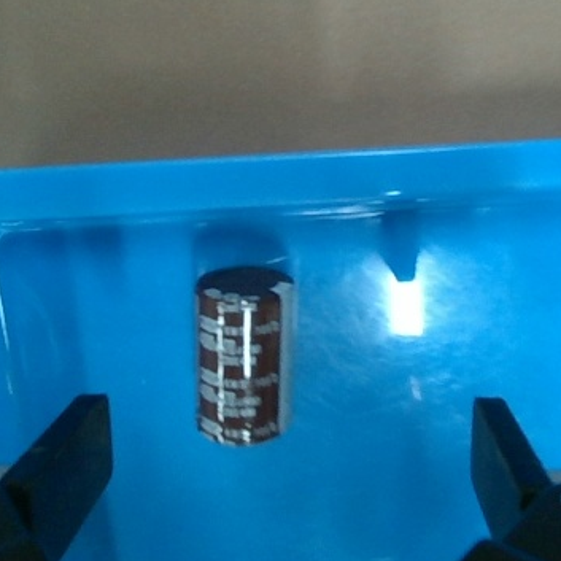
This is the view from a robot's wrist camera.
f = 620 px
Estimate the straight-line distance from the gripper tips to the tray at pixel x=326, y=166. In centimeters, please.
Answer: 7.2 cm
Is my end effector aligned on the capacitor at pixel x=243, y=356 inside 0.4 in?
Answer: No
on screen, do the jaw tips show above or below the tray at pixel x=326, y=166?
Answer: Below
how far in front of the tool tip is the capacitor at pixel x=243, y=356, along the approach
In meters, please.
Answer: 0.011 m
